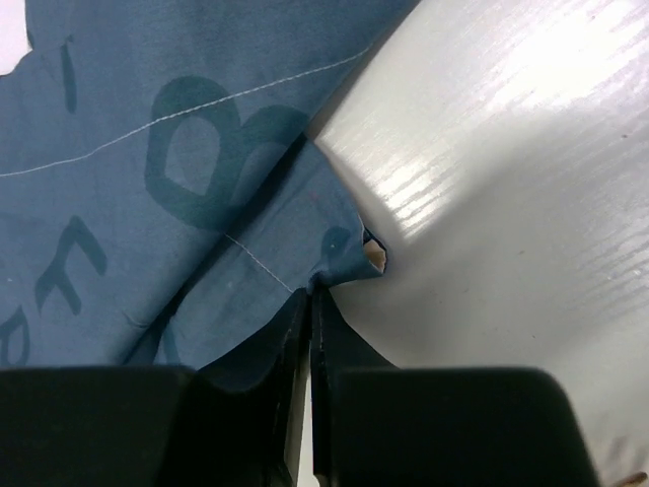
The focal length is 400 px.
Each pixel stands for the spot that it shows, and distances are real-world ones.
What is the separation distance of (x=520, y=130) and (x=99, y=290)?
0.180 m

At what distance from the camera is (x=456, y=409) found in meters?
0.032

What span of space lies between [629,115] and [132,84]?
0.161 m

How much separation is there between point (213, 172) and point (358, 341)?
0.082m

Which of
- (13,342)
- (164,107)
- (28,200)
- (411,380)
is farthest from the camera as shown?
(13,342)

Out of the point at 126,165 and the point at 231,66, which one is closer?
the point at 231,66

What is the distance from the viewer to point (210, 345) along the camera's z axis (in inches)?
6.47

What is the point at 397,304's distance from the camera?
0.436ft

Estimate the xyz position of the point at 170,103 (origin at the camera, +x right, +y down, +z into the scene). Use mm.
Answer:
(-57, -52, 145)

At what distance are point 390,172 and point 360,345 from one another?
0.187 ft

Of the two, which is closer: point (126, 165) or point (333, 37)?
point (333, 37)

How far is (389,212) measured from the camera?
12.7 centimetres

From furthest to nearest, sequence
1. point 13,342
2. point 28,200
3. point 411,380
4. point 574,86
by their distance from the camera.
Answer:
1. point 13,342
2. point 28,200
3. point 574,86
4. point 411,380

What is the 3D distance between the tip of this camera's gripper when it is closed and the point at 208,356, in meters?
0.054

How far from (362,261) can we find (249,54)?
0.077 meters

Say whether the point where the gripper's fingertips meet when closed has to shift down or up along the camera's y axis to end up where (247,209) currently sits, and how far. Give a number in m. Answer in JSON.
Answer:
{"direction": "up", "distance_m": 0.033}

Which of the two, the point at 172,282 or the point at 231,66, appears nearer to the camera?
the point at 231,66

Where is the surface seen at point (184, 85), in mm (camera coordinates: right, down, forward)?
(-50, -57, 141)

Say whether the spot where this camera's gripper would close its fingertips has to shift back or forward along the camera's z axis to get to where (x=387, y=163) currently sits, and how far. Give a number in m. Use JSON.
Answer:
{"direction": "back", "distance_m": 0.025}

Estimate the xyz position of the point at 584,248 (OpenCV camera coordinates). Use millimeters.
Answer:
(68, 0, 104)

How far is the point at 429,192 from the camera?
12.0cm

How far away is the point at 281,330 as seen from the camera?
10.2 cm

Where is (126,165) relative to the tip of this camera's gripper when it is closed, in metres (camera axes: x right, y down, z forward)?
(-0.076, -0.052, 0.013)

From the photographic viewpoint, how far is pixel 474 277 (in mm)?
119

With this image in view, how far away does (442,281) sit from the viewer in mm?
124

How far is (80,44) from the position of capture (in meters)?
0.165

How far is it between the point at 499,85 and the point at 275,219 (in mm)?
81
